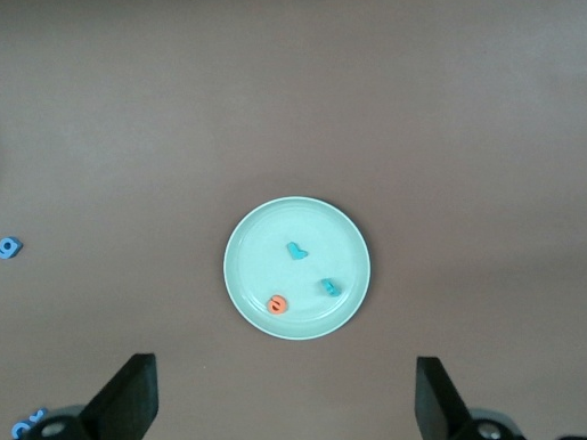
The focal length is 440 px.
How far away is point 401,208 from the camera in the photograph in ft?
1.957

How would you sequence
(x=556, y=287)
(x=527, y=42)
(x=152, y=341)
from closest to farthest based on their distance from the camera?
(x=527, y=42)
(x=556, y=287)
(x=152, y=341)

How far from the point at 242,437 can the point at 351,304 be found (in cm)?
26.9

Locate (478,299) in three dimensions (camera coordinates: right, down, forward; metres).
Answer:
(0.259, 0.111, 0.606)

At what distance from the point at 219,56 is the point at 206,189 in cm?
18.0

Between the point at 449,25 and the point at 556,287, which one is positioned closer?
the point at 449,25

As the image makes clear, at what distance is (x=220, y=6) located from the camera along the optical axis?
578mm

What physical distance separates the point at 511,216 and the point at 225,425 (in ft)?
1.687

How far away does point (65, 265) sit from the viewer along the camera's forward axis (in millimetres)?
655

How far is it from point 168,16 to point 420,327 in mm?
548

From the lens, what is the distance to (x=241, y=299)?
0.621 metres

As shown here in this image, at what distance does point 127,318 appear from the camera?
25.96 inches

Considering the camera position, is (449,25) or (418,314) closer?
(449,25)

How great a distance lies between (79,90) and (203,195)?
222mm

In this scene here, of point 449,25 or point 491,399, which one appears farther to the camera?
point 491,399

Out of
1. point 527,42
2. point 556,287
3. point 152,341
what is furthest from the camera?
point 152,341

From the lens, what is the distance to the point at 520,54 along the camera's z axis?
0.551 m

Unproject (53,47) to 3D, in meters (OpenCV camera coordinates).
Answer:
(-0.326, -0.235, 0.607)

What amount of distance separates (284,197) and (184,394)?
0.332 metres

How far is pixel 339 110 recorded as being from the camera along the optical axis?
0.584 meters

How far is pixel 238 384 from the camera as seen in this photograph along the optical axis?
66.0 centimetres

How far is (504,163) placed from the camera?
1.883 feet

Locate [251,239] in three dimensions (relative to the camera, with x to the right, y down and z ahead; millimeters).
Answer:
(-57, 27, 615)
